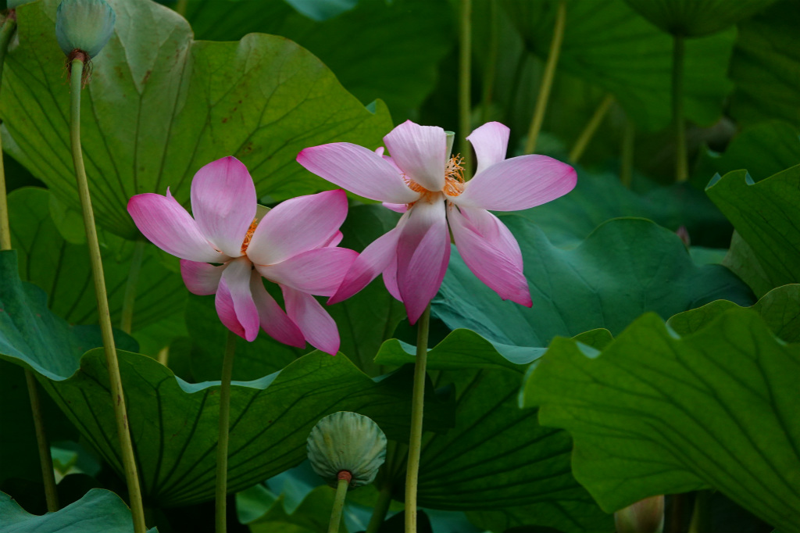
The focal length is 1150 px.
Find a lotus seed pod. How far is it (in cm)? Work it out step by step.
Position in the image: (346, 448)
Edges: (308, 441), (386, 455)
Size in the image = √((386 − 308)² + (455 − 441)²) = 79 px
Physical size ≈ 6.1 cm
Distance = focal length × physical size / size in the image = 1150 × 6.1 / 79 = 88.8 cm
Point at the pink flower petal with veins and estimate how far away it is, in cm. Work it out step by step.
Position in the image: (224, 203)
Edges: (220, 159), (228, 255)
Size in the image = √((228 − 220)² + (255 − 159)²) = 96 px
Physical size ≈ 7.3 cm
Distance = focal length × physical size / size in the image = 1150 × 7.3 / 96 = 87.4 cm
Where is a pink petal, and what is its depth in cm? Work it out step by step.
Position in the image: (422, 255)
Edges: (412, 323), (430, 204)
Size in the image = √((430 − 412)² + (323 − 204)²) = 120 px
Physical size ≈ 9.0 cm
Distance = focal length × physical size / size in the image = 1150 × 9.0 / 120 = 86.2 cm
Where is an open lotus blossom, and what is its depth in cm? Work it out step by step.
Position in the image: (439, 207)
Edges: (298, 159), (569, 191)
Size in the image = √((569 − 298)² + (191 − 159)²) = 273 px
Physical size ≈ 20.8 cm
Distance = focal length × physical size / size in the image = 1150 × 20.8 / 273 = 87.6 cm
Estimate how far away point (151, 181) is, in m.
1.296
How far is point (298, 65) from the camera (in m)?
1.249
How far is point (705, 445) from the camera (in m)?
0.911
